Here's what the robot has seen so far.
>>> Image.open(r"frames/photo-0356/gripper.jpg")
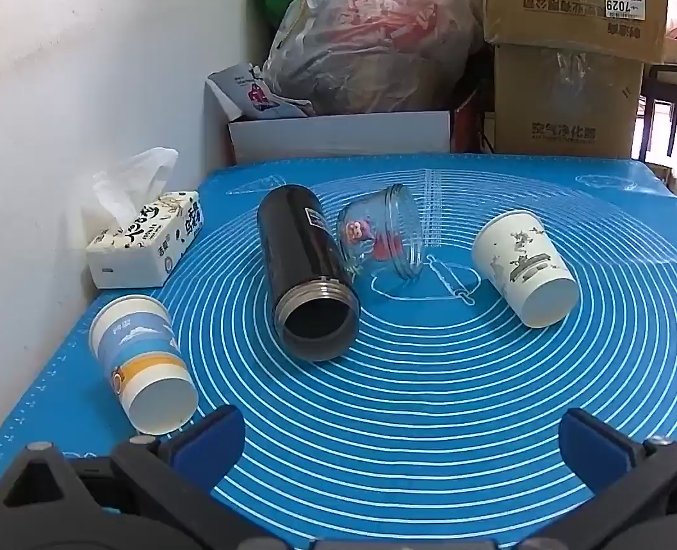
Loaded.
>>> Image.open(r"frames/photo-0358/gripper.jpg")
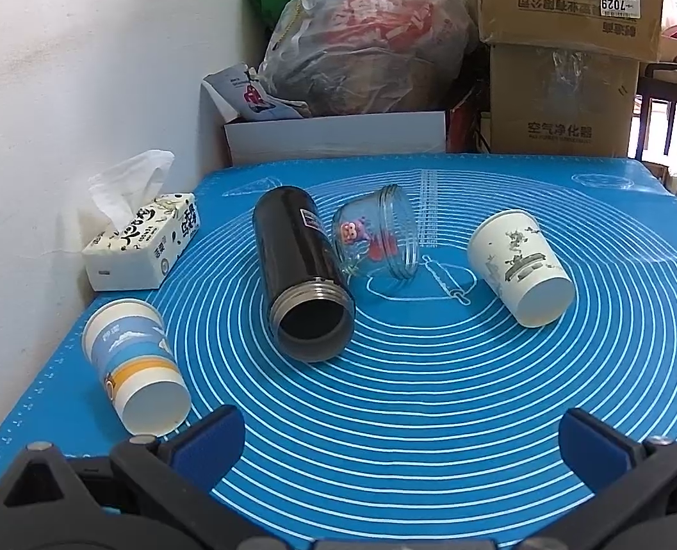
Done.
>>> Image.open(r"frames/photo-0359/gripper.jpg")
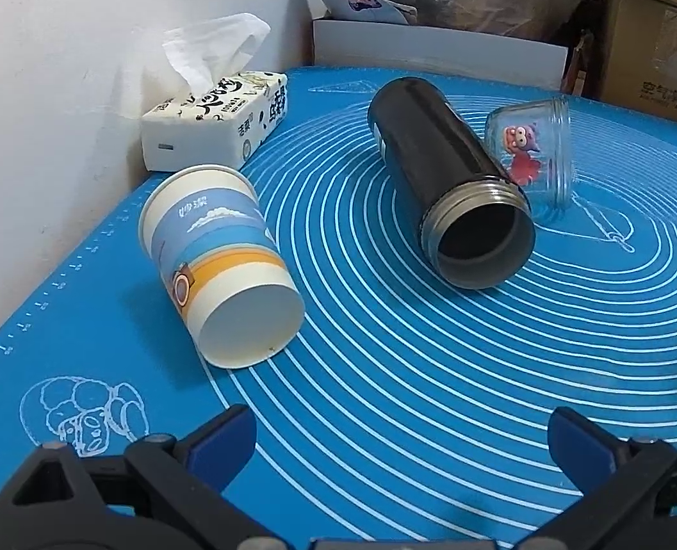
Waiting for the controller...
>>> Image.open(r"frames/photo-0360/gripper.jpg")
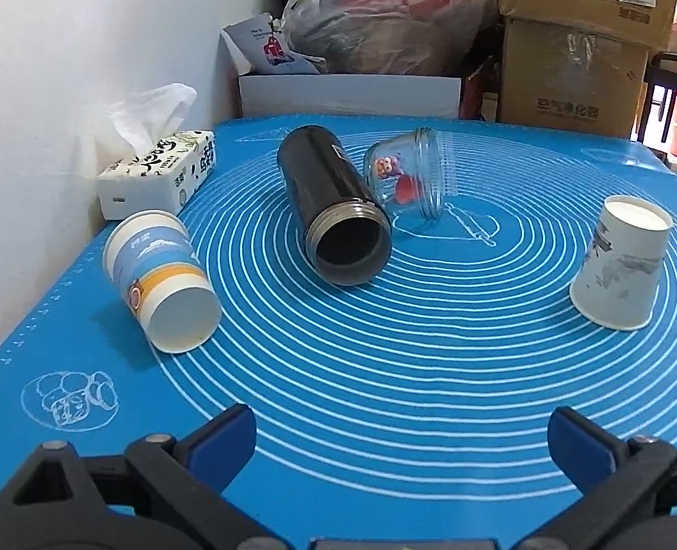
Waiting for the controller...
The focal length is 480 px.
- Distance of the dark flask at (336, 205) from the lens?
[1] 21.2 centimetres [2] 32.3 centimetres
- [2] 32.3 centimetres
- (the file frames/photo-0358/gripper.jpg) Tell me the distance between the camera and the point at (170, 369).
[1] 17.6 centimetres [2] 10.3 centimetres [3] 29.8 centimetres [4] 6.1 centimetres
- [3] 29.8 centimetres
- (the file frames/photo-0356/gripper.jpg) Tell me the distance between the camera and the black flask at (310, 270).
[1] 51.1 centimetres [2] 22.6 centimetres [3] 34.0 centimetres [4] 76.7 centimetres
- [3] 34.0 centimetres
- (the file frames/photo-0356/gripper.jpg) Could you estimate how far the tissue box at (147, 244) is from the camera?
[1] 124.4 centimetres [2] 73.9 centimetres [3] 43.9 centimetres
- [3] 43.9 centimetres
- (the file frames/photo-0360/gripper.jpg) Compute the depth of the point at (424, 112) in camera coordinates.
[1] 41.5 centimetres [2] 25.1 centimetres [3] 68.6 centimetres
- [3] 68.6 centimetres
